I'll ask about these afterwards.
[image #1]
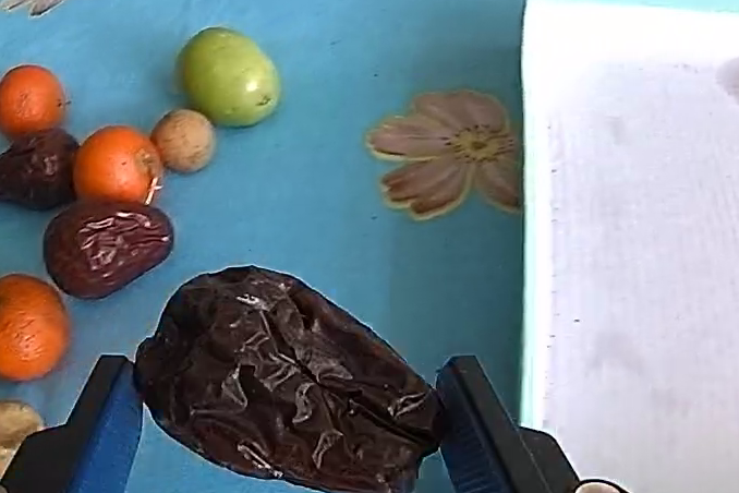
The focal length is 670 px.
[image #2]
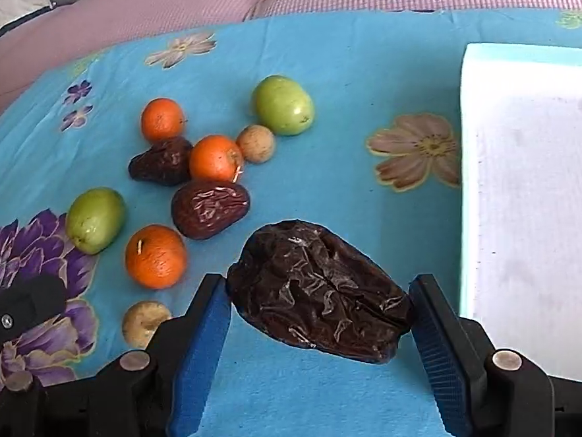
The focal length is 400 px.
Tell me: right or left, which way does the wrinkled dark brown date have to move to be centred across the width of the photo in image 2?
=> right
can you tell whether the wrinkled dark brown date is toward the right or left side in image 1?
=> left
